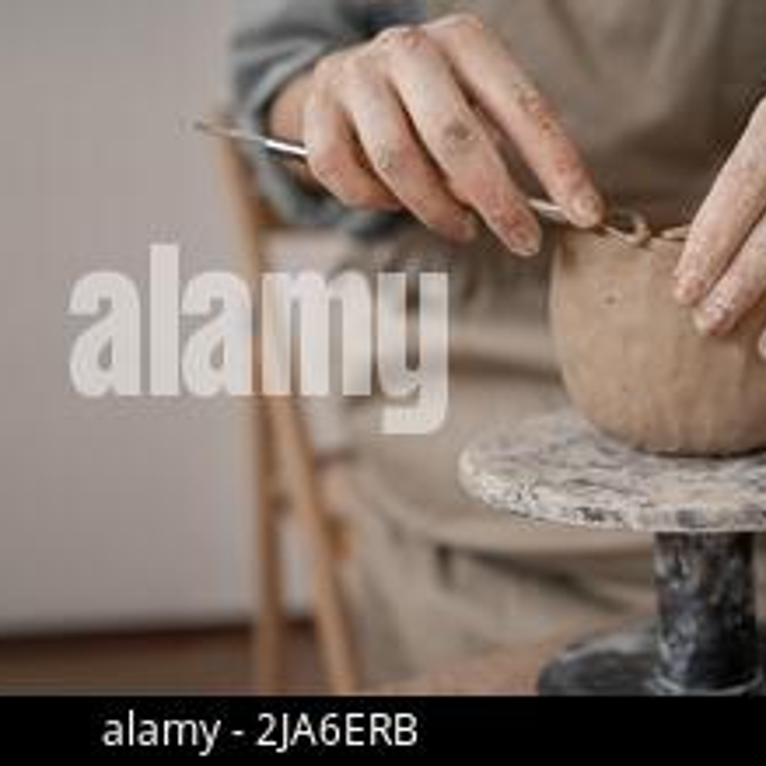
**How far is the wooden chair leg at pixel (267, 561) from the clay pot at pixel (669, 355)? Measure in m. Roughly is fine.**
1.0 m

